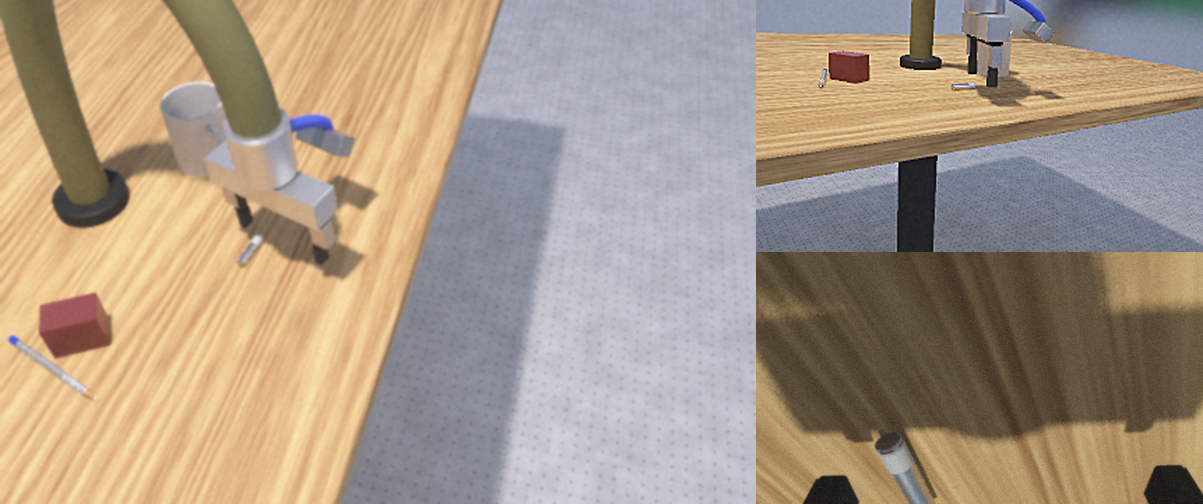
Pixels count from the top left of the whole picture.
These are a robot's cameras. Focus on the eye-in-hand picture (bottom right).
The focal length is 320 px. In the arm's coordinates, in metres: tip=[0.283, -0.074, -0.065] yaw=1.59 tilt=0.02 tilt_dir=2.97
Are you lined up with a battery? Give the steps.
Battery: at (906, 474)
Going straight down, the gripper lands at: (997, 434)
Error right in the picture ≈ -0.037 m
Error up in the picture ≈ -0.010 m
Picture right, in the arm's axes = (cos(yaw), sin(yaw)) = (cos(1.59), sin(1.59)) = (-0.019, 1.000)
Picture up, in the arm's axes = (-sin(yaw), cos(yaw)) = (-1.000, -0.019)
Move = error right * picture right + error up * picture up = -0.037 * (-0.019, 1.000) + (-0.010) * (-1.000, -0.019) = (0.011, -0.037) m
New position = tip + move = (0.283, -0.074) + (0.011, -0.037) = (0.294, -0.111) m
Distance to move = sqrt(0.011^2 + (-0.037)^2) = 0.039 m
Lined up (within 0.02 m)? 0.039 >= 0.02, so no
